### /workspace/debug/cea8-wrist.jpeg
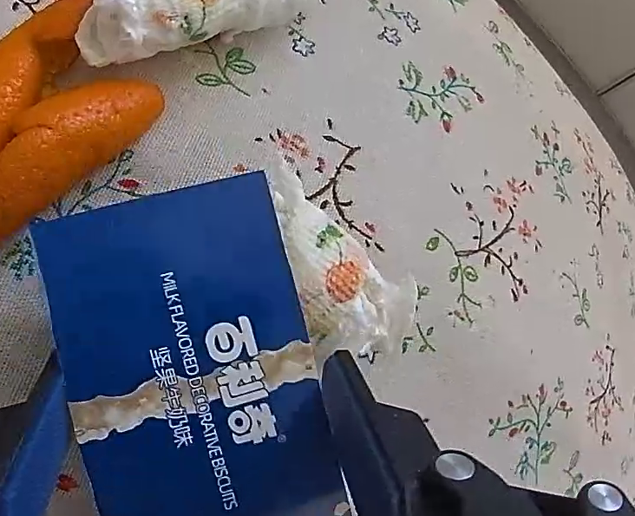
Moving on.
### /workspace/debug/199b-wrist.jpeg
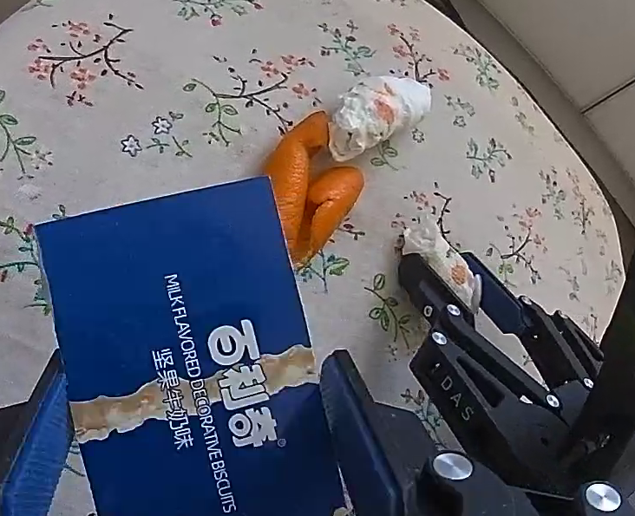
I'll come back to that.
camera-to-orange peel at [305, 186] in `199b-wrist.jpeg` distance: 242 millimeters
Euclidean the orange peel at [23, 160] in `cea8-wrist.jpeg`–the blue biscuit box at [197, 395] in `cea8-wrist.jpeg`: 65 millimeters
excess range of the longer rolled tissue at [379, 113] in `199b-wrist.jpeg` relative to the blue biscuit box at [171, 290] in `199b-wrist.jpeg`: 151 millimeters
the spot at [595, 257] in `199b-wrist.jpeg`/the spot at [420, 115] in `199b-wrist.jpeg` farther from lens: The spot at [595, 257] in `199b-wrist.jpeg`
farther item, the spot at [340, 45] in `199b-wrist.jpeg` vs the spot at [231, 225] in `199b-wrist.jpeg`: The spot at [340, 45] in `199b-wrist.jpeg`
